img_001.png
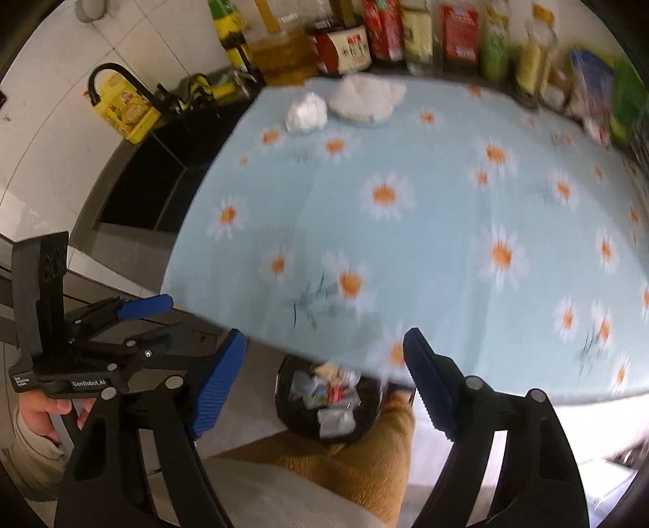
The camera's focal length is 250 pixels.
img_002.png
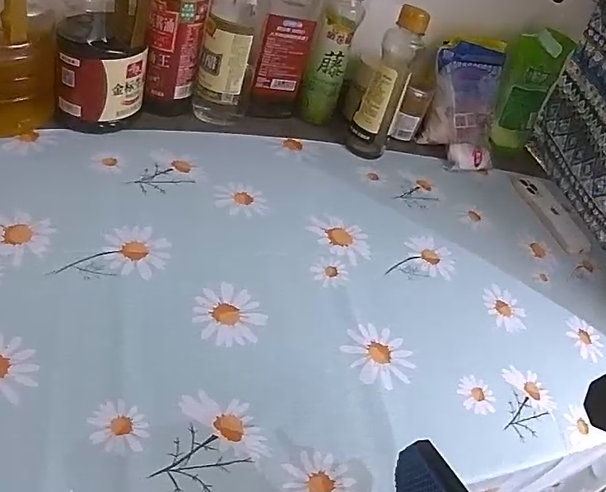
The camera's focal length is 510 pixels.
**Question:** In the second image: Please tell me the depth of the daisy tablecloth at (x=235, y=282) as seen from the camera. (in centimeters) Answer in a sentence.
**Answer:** The daisy tablecloth at (x=235, y=282) has a depth from the camera of 43.0 centimeters.

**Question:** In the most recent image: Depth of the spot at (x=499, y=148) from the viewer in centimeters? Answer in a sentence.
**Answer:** The image puts the spot at (x=499, y=148) at a depth of 77.2 centimeters.

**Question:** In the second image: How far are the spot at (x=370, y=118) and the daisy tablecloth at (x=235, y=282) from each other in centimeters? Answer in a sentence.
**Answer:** The direct distance between the spot at (x=370, y=118) and the daisy tablecloth at (x=235, y=282) works out to 29.2 centimeters.

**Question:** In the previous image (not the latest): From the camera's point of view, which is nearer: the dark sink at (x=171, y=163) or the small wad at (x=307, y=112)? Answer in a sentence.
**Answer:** Of the dark sink at (x=171, y=163) and the small wad at (x=307, y=112), the camera is closer to the small wad.

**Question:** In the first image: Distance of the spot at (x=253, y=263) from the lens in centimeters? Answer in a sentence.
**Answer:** Along the camera's viewing axis, the spot at (x=253, y=263) is 25.6 centimeters out.

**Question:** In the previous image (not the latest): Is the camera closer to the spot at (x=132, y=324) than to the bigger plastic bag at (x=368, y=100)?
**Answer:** No

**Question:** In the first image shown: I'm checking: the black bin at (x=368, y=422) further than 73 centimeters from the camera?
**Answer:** No

